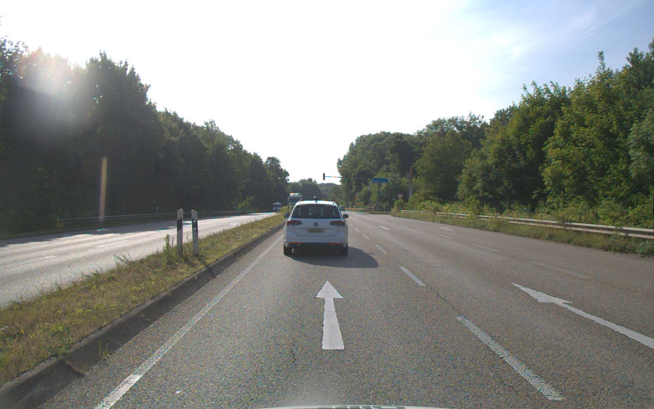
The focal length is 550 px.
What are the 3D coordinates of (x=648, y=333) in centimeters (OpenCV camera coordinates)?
(376, 149, 653)

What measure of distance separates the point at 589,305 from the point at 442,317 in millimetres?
2568

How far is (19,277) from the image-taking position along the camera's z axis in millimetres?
10712

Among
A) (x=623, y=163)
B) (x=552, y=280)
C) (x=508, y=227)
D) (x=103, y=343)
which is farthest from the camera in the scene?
(x=508, y=227)

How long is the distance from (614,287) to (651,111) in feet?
45.5

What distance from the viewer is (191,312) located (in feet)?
24.5

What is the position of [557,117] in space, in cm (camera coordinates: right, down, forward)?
(1298, -459, 3167)

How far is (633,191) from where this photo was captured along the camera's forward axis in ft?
77.3

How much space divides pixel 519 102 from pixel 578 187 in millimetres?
10904

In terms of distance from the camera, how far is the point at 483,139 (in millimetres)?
47079

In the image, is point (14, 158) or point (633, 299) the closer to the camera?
point (633, 299)

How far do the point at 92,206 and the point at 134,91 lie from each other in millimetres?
12684

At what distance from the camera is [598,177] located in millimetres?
23809

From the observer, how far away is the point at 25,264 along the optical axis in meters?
13.6

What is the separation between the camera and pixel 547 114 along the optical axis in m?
33.9

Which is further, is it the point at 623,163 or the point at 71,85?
the point at 71,85

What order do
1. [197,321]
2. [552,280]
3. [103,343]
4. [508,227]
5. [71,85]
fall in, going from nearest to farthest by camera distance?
[103,343], [197,321], [552,280], [508,227], [71,85]

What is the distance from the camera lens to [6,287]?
9.46 metres

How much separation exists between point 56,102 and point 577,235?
33.5m

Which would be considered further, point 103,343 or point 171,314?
point 171,314

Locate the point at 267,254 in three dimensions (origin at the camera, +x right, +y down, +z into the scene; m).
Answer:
(-1.77, 1.40, 15.07)

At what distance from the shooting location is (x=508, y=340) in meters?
6.08

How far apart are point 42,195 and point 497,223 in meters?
31.8
